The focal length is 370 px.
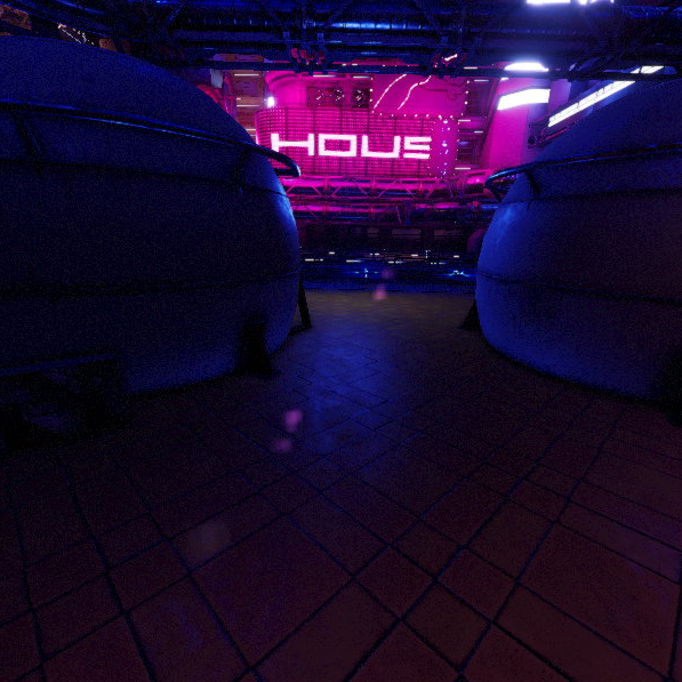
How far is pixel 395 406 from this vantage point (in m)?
5.58

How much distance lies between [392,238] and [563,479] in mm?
42495

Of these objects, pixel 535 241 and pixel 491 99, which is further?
pixel 491 99

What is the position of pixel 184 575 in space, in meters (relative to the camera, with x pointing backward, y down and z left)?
(-2.74, 1.78, 1.18)

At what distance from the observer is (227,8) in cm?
1173

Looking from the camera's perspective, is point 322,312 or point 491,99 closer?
point 322,312

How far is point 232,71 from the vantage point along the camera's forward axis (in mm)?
63319

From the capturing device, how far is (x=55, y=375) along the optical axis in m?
4.39

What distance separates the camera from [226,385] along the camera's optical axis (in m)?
6.17

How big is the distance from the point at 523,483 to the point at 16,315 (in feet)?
20.9

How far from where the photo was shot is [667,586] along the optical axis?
274 centimetres

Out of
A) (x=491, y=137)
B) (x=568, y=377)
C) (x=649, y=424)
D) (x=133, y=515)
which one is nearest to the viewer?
(x=133, y=515)

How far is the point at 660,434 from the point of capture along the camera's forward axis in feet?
16.2

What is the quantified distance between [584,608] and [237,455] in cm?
344

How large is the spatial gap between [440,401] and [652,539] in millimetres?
2954

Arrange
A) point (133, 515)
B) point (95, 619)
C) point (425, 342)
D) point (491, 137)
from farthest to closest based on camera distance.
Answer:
point (491, 137) > point (425, 342) > point (133, 515) > point (95, 619)

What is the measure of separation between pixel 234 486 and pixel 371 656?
202 centimetres

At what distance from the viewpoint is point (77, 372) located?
4.52 metres

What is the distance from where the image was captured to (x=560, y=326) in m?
6.40

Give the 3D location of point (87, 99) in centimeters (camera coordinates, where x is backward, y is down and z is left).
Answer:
(-488, -316, 333)

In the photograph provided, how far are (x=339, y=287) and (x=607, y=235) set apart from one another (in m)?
13.7

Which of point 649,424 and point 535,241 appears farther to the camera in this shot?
point 535,241

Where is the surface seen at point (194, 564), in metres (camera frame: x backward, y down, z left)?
(-2.83, 1.75, 1.14)
